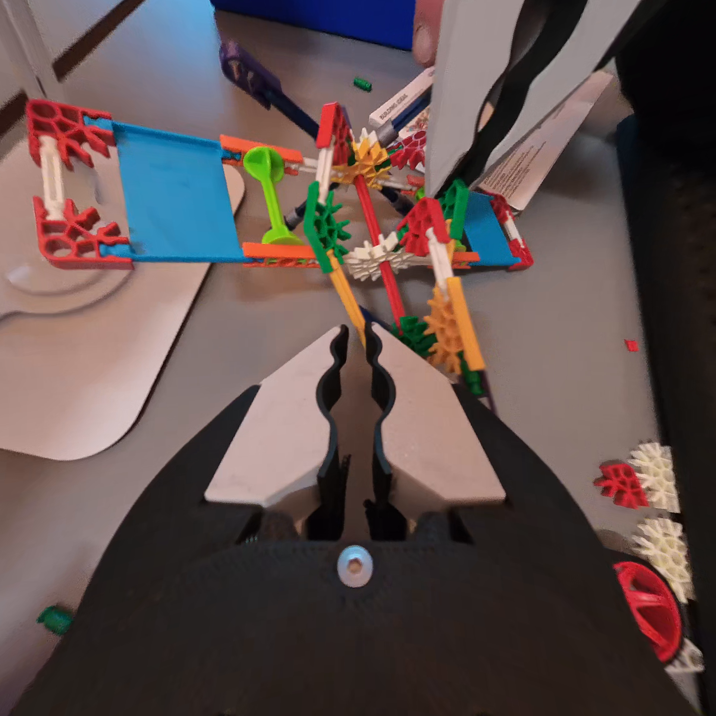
If I drew a straight line from the spot at (333, 235) to the spot at (9, 229), how long would it be? I need it in inches.
Answer:
I'd say 8.8 inches.
Could you estimate how far the spot at (625, 363) is from the camera? I need it in inches.
Answer:
The camera is 8.2 inches from the spot at (625, 363).
I want to know how far the spot at (333, 235) is from the camera. I need it in inches.
Answer:
I'd estimate 5.5 inches.
Which of the spot at (76, 692) and the spot at (295, 281) is at the front, depth-wise?
Answer:
The spot at (76, 692) is closer to the camera.
How far does the spot at (62, 348) lie from the point of view of this shot? I need it in inches.
Answer:
That's 6.8 inches.
From the camera's point of view, which is nearer: the spot at (9, 229) or the spot at (225, 199)?
Answer:
the spot at (225, 199)
Please give distance of the spot at (625, 363) from the spot at (225, 199). I need it in inches.
Answer:
Roughly 10.5 inches in a straight line.
